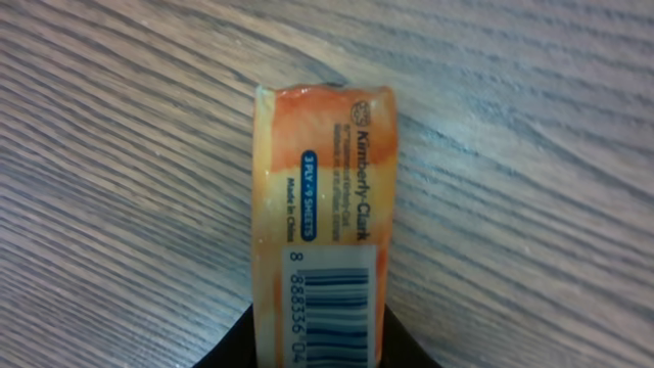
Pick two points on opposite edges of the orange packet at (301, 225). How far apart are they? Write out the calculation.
True size: about 2.8 cm
Edge pixels: (253, 225), (391, 227)
Size in the image = sqrt((391 - 253)^2 + (227 - 225)^2) = 138 px
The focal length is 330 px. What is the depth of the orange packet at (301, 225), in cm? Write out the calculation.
Distance from the camera = focal length * true size / size in the image = 330 * 2.8 / 138 = 6.7 cm
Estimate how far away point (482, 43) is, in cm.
10.0
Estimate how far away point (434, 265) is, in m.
0.103
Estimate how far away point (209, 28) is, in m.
0.108
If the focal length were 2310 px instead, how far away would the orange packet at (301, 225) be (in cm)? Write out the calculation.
Distance from the camera = focal length * true size / size in the image = 2310 * 2.8 / 138 = 46.9 cm
